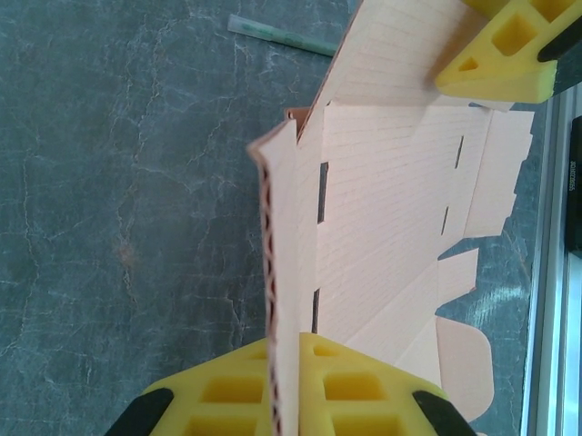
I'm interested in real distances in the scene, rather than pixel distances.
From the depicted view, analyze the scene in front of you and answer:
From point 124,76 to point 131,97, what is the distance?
0.058ft

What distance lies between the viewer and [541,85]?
0.391ft

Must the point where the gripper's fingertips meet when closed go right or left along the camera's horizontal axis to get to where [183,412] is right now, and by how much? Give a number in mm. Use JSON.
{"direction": "left", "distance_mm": 18}

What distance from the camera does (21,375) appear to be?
0.646 feet

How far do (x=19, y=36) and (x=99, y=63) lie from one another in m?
0.05

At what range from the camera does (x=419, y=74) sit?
0.455ft

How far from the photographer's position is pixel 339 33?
35.6cm

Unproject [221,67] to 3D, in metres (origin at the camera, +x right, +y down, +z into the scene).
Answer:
(-0.054, -0.126, 0.296)

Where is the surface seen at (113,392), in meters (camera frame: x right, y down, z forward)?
(-0.103, 0.103, 0.210)

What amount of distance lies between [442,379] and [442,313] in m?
0.06

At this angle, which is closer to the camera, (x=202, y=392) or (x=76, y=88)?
(x=202, y=392)

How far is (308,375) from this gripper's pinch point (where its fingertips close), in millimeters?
25

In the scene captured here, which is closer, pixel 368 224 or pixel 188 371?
pixel 188 371

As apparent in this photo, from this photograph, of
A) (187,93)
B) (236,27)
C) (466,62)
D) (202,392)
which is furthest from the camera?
(236,27)

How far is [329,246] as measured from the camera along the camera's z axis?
5.03 inches

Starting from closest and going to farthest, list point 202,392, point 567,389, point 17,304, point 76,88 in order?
point 202,392 → point 17,304 → point 76,88 → point 567,389

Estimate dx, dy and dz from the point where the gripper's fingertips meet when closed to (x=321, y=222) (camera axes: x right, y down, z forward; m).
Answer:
(0.010, -0.034, 0.026)

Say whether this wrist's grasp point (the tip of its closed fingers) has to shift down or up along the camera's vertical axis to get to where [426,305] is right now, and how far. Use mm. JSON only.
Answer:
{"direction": "down", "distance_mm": 26}

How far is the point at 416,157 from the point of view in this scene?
17.0cm

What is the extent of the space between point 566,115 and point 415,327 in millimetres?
421

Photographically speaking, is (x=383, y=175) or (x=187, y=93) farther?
(x=187, y=93)

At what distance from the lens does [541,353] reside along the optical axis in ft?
1.12

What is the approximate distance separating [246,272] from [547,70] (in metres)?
0.20

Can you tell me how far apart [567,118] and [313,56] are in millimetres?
371

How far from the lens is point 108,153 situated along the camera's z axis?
24.5cm

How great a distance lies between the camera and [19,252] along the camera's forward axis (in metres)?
0.21

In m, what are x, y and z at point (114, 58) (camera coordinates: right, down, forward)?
(-0.128, -0.119, 0.264)
